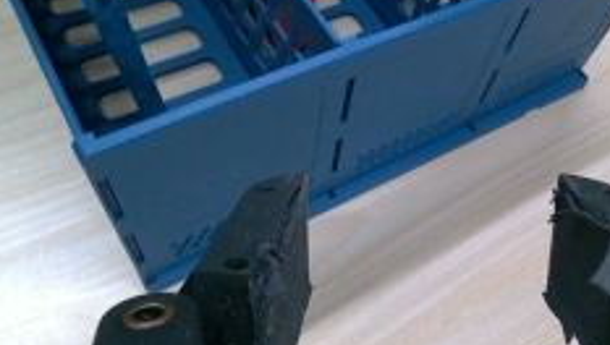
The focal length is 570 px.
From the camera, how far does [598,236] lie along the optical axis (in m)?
0.082

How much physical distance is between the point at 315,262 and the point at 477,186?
88 millimetres

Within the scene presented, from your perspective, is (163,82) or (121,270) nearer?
(121,270)

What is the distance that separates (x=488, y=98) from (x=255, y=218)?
0.659 feet

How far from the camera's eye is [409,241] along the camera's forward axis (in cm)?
24.9

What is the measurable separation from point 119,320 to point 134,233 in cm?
12.8

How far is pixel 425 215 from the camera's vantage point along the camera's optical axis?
0.256m

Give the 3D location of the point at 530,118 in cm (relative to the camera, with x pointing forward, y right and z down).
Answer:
(28.9, 11.9, -2.9)

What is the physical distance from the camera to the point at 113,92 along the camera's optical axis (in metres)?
0.281

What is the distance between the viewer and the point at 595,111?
0.969ft

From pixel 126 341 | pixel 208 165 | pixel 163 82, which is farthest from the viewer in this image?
pixel 163 82

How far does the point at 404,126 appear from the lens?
24.0 centimetres

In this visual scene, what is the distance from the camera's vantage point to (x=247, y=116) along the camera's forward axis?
0.175 meters

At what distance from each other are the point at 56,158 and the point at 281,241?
20.3cm

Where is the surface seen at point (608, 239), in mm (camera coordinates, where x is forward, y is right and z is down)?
(79, 45, 10)

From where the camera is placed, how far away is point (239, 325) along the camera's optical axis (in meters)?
0.075

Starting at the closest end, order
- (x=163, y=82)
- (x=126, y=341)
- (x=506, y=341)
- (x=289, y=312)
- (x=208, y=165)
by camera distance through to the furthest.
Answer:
(x=126, y=341), (x=289, y=312), (x=208, y=165), (x=506, y=341), (x=163, y=82)

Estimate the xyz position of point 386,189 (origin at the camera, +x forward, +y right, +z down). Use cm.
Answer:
(26.2, 3.8, 0.8)

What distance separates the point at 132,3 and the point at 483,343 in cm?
24.0

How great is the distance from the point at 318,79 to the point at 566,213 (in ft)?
0.333

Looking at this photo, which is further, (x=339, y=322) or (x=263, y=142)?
(x=339, y=322)

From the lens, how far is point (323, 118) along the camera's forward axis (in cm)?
19.9

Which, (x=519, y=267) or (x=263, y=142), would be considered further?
(x=519, y=267)
